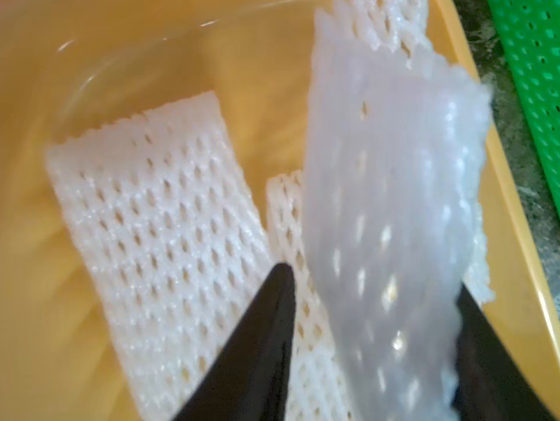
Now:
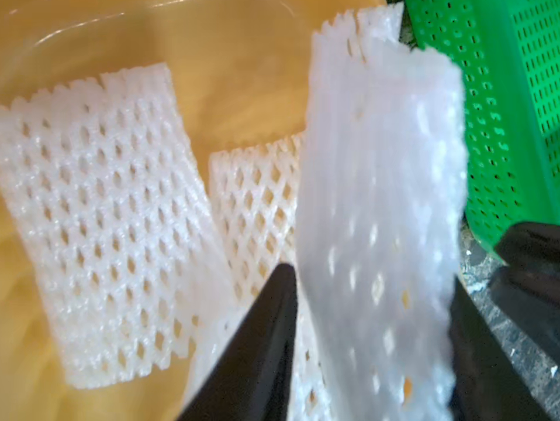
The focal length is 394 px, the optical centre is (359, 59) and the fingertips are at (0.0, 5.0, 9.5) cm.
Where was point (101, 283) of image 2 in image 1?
[160, 323]
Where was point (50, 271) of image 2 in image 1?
[114, 308]
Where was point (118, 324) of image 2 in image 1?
[177, 367]
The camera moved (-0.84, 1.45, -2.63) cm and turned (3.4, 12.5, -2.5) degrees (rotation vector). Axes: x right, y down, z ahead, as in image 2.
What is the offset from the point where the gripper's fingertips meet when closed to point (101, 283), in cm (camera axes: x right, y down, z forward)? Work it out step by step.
In image 1: (160, 323)
Lens distortion: small
Without the rotation = (160, 323) rotated by (-3.4, -12.5, 2.5) degrees = (7, 393)
Disparity in y = 393 - 283 = 110 px
Pixels from centre = 393 - 59 = 334 px
Depth = (focal length * move down - pixels from centre * move ahead) / disparity = (394 * 1.45 - 334 * (-2.63)) / 110 = (571.3 - (-878.42)) / 110 = 1449.72 / 110 = 13.2 cm
Right of the camera ~ -8.6 cm
Down from the camera ~ 7.0 cm
Offset = (right, down, depth) - fingertips = (-8.6, 7.0, 13.2) - (0.0, 5.0, 9.5) = (-8.6, 2.0, 3.7) cm
If I closed now, would that point be between the fingertips? no
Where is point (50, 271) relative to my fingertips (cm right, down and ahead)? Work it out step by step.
In image 1: (114, 308)
Lens distortion: small
Without the rotation = (114, 308) rotated by (-3.4, -12.5, 2.5) degrees = (-58, 381)
Disparity in y = 381 - 271 = 110 px
Pixels from centre = 381 - 59 = 322 px
Depth = (focal length * move down - pixels from centre * move ahead) / disparity = (394 * 1.45 - 322 * (-2.63)) / 110 = (571.3 - (-846.86)) / 110 = 1418.16 / 110 = 12.9 cm
Right of the camera ~ -10.1 cm
Down from the camera ~ 6.5 cm
Offset = (right, down, depth) - fingertips = (-10.1, 6.5, 12.9) - (0.0, 5.0, 9.5) = (-10.1, 1.5, 3.4) cm
If I closed now, would that point be between the fingertips? no
